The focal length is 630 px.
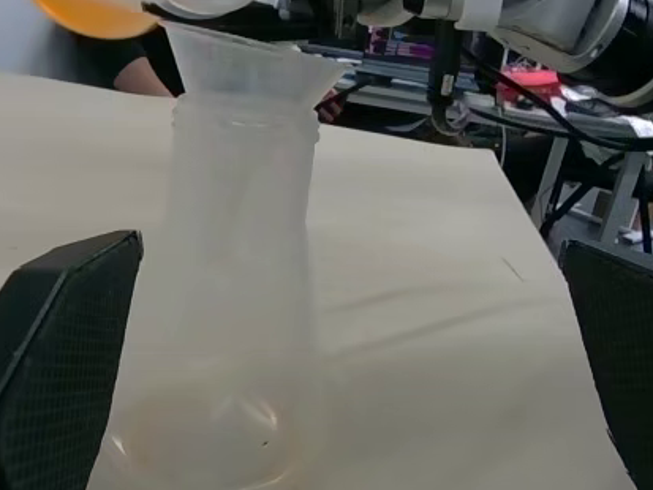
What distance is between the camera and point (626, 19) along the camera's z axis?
308mm

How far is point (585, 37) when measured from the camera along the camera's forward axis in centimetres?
30.9

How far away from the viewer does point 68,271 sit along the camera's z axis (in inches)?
2.93

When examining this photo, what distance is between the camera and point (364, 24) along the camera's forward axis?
0.26 metres

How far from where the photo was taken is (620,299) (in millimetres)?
85

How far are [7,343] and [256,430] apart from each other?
7.79 inches

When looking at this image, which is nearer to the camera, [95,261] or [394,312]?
[95,261]

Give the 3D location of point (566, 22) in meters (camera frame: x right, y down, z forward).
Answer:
(0.117, -0.108, 0.300)

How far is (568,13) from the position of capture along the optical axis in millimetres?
298

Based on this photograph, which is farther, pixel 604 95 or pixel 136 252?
pixel 604 95

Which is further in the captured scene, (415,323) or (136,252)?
(415,323)

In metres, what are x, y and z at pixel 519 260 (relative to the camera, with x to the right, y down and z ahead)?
(0.147, 0.011, 0.483)

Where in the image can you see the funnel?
(247, 75)

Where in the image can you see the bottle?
[223, 312]

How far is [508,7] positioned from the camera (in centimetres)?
28.0

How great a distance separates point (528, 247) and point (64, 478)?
483mm

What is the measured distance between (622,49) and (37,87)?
2.167 ft

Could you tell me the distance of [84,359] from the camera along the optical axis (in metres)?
0.07

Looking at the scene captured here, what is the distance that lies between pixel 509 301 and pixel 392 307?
8.7 cm
